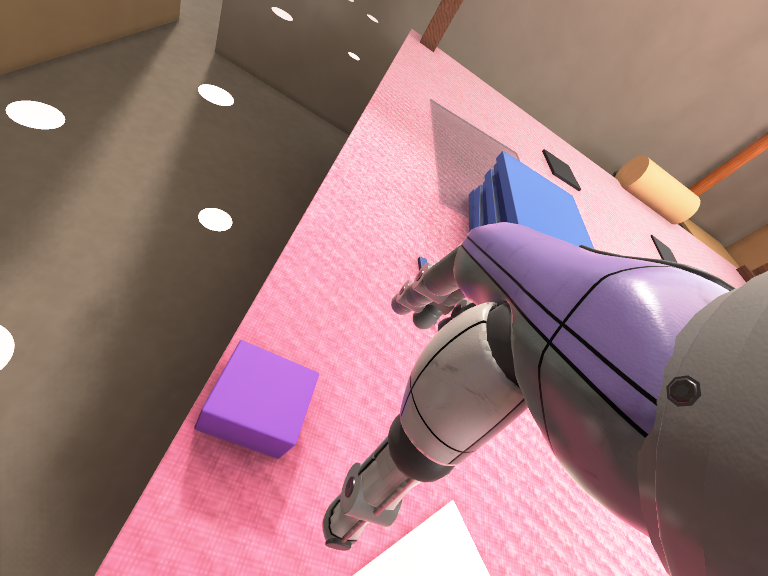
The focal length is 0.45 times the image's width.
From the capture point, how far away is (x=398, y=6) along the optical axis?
181.7 cm

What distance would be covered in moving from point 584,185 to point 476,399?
1.643 m

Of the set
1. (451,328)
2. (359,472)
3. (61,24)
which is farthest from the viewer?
(61,24)

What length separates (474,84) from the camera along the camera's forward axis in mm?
1524

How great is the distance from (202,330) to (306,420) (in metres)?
0.924

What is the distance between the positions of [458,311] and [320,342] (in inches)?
9.76

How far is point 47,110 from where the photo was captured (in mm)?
447

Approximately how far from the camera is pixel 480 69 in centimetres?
195.0

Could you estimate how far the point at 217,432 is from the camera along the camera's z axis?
304 millimetres

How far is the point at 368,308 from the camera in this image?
491 mm

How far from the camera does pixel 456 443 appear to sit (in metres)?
0.095

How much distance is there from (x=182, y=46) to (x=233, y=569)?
251.9cm

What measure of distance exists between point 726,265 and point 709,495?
2.692 meters

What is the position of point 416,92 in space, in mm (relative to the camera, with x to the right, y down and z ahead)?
(100, -602, 1100)

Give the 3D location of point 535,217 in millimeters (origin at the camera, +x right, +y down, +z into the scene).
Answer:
(262, -122, 619)

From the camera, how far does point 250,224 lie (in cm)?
148.8

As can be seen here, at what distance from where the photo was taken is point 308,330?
424mm

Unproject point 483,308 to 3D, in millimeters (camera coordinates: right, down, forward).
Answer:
(26, 5, 93)

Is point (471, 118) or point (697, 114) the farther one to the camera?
point (697, 114)

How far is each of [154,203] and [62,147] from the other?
35.1cm

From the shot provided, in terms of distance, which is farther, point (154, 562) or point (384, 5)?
point (384, 5)

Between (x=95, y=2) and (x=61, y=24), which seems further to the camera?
(x=95, y=2)

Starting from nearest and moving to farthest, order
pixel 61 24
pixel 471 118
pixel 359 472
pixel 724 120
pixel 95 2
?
pixel 359 472 < pixel 471 118 < pixel 61 24 < pixel 95 2 < pixel 724 120
